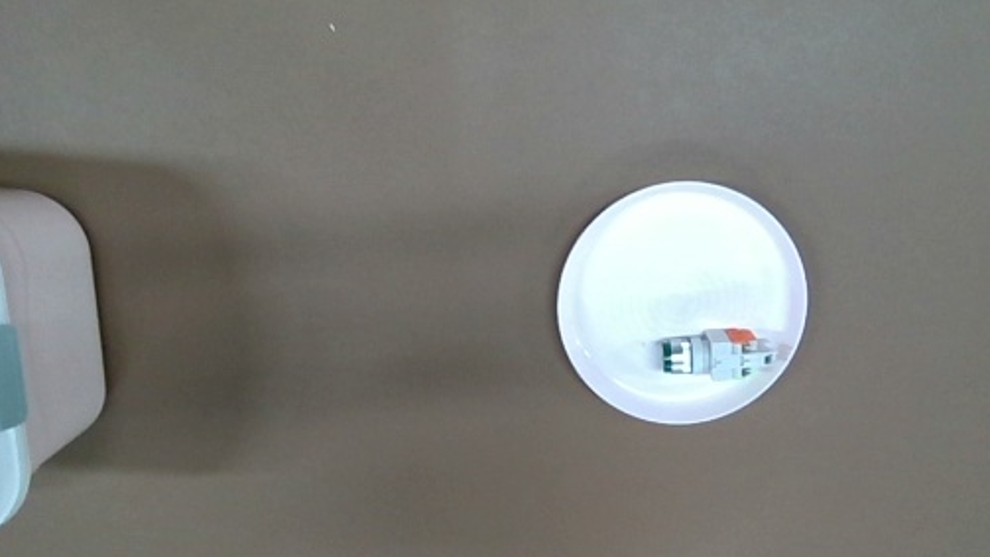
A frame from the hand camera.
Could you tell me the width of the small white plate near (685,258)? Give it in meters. Something like 0.187 m.
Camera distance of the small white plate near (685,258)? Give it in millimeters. The camera is 571 mm from the small white plate near (685,258).
